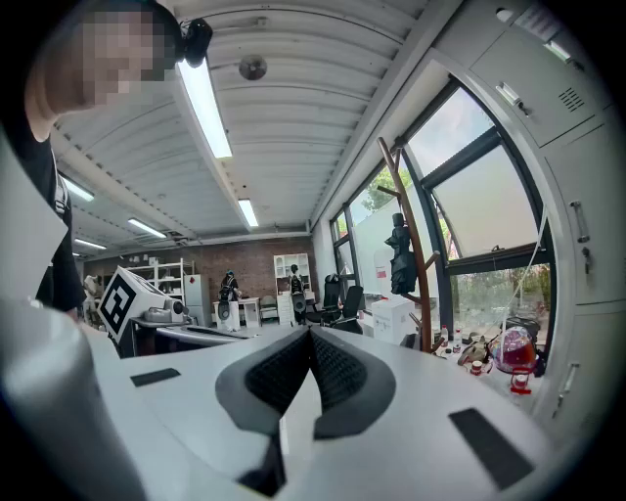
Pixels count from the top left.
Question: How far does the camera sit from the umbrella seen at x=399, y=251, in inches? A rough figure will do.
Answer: Approx. 18 inches.

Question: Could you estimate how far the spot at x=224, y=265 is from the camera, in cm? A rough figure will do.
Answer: Approx. 389 centimetres.

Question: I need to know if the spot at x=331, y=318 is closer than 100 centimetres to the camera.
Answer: No.

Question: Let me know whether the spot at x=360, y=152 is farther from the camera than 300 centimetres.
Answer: No.

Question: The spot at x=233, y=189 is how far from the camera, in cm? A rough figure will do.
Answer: Approx. 233 centimetres.

